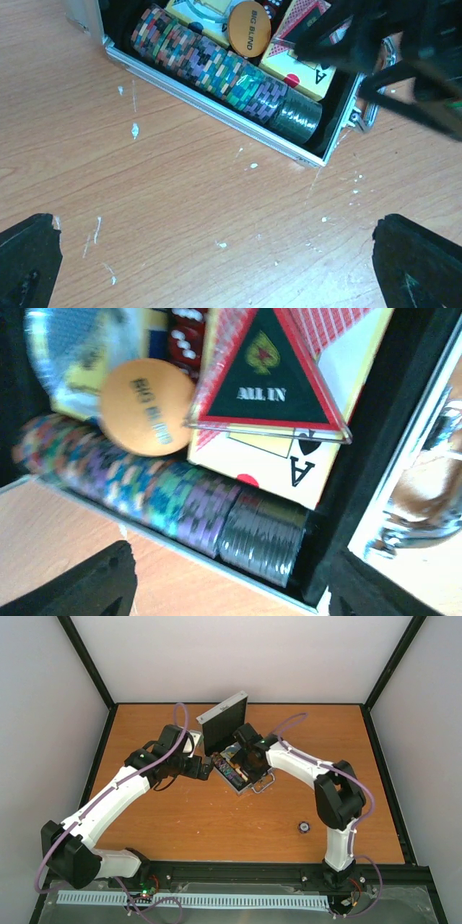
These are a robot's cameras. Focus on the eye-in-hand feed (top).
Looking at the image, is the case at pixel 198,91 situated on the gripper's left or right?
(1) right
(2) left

(2)

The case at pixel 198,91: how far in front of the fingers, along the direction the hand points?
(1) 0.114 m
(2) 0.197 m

(2)

